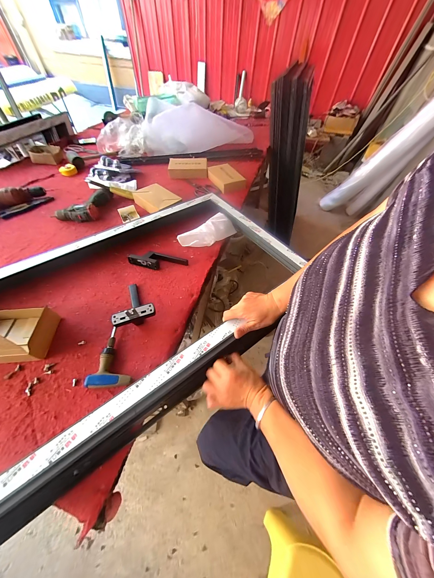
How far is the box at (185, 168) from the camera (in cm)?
104.4
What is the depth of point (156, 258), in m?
0.63
